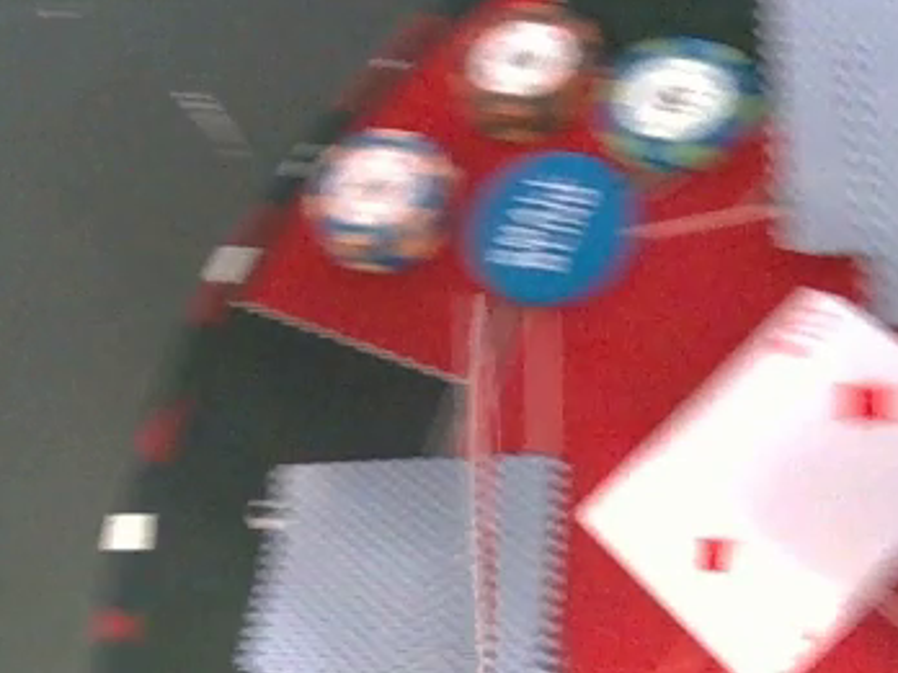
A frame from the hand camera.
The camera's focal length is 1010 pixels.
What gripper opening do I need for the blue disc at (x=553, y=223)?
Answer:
4.7 cm
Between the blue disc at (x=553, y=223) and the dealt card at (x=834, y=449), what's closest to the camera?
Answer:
the dealt card
